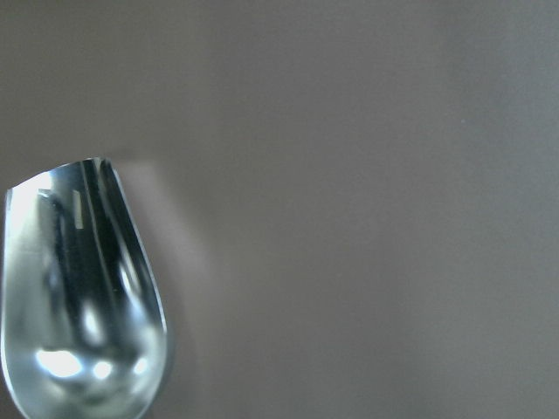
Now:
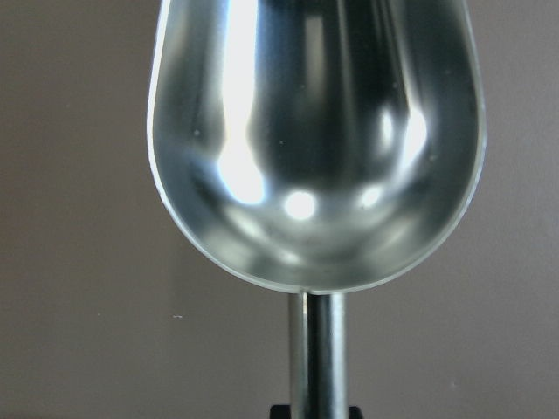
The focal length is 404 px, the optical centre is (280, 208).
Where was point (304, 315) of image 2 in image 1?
moved
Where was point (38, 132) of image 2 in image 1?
out of view
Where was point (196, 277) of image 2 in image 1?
out of view
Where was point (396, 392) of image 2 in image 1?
out of view
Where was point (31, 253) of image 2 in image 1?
out of view
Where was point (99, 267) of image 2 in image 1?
out of view
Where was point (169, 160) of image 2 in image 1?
moved
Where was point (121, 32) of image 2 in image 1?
out of view
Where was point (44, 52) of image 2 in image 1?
out of view
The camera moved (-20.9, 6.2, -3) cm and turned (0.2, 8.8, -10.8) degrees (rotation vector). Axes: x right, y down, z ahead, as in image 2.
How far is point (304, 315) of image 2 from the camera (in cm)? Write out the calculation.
Match in image 1: it moved, so can't triangulate
Estimated depth ≈ 10.7 cm
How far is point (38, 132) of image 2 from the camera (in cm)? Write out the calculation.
Match in image 1: out of view, so can't triangulate
Estimated depth ≈ 26.1 cm
